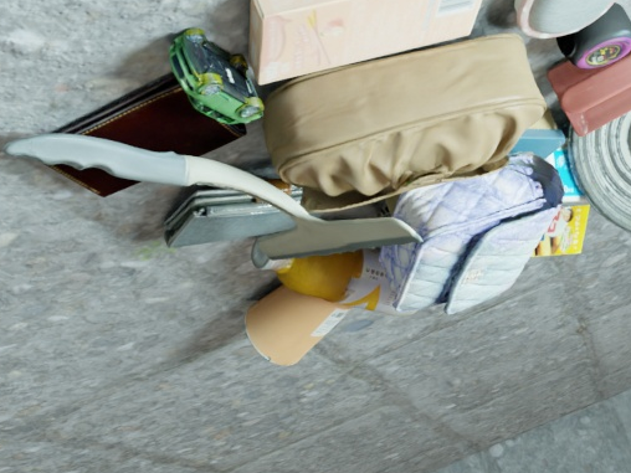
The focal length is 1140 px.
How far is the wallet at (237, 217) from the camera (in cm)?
95.3
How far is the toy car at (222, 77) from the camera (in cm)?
74.2
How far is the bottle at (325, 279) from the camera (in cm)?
110.2
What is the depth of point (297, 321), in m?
1.149
